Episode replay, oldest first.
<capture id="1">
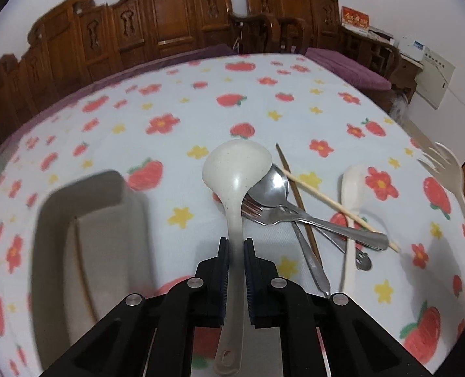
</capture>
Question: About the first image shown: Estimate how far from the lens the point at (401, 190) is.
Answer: About 20.5 centimeters.

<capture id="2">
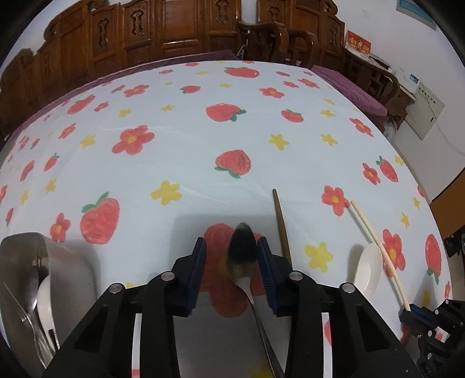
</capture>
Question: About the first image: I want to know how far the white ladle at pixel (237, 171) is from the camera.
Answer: About 13.7 centimeters.

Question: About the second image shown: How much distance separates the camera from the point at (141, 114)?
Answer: About 21.7 centimeters.

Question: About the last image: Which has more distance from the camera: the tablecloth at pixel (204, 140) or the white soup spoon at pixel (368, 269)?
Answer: The tablecloth.

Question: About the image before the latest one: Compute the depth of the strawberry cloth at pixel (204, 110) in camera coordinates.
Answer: About 31.1 centimeters.

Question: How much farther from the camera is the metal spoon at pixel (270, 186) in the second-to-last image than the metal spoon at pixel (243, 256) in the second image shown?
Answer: 8.1 centimeters.

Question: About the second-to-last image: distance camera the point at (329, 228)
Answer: About 17.4 centimeters.

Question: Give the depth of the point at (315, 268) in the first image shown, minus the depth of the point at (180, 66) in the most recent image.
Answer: -18.2 centimeters.

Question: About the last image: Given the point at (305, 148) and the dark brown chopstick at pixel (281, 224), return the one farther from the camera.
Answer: The point at (305, 148).

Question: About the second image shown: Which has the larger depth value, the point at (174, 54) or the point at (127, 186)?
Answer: The point at (174, 54).

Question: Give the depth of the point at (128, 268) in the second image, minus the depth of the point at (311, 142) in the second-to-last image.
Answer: -14.2 centimeters.

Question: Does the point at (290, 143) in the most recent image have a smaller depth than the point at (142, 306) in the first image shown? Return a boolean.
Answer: False

